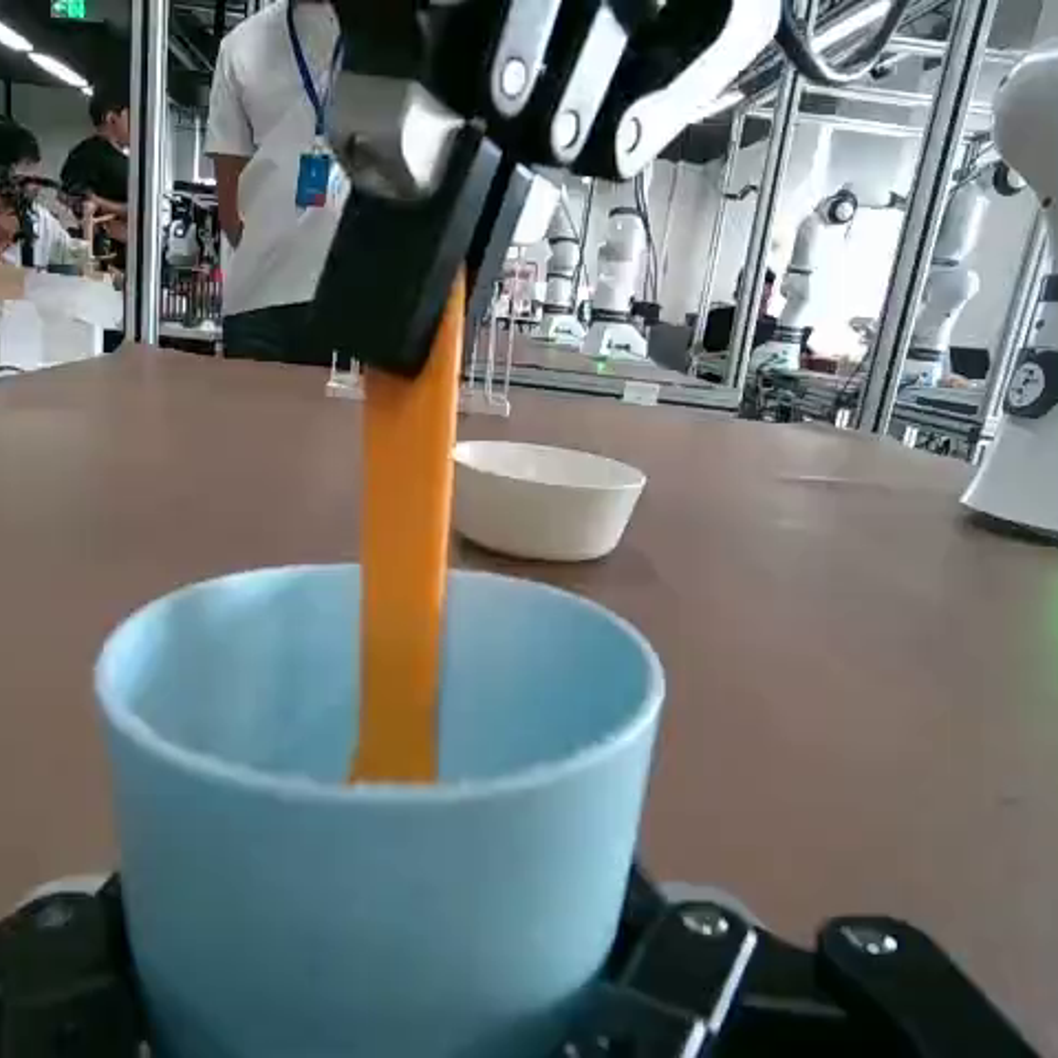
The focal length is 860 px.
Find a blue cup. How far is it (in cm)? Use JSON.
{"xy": [375, 816], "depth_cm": 7.5}
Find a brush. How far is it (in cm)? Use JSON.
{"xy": [408, 563], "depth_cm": 12.3}
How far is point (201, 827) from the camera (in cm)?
7.9
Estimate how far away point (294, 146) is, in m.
1.35
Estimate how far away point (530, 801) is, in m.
0.08
